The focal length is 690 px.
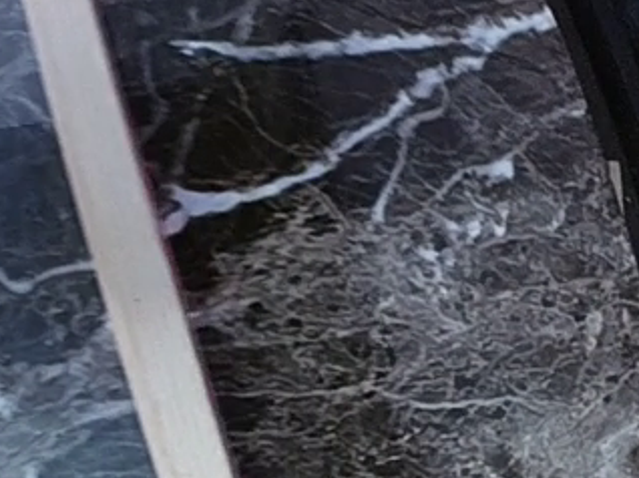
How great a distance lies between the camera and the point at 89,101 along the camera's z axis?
0.173 meters

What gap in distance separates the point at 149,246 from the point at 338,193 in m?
0.054

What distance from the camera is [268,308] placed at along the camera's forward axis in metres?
0.187

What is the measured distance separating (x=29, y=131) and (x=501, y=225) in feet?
0.455

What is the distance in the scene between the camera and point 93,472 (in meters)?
0.178

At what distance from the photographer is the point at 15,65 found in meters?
0.184

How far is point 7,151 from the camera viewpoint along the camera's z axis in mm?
182

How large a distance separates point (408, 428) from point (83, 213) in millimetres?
107

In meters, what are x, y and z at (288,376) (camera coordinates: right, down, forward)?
(-0.008, 0.038, 0.186)

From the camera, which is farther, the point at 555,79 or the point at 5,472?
the point at 555,79

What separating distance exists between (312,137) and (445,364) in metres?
0.074

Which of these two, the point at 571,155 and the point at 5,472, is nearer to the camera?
the point at 5,472

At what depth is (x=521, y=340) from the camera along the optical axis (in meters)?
0.194

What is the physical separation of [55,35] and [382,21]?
0.310ft

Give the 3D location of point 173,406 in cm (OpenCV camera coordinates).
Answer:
(-3.6, 4.2, 16.6)

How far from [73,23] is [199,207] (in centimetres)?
6.2

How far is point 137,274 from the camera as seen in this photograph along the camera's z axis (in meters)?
0.171

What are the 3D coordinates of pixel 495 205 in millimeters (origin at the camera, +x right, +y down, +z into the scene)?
(51, -9, 196)

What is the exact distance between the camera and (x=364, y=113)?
0.194m

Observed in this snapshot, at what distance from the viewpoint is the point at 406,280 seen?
191 mm
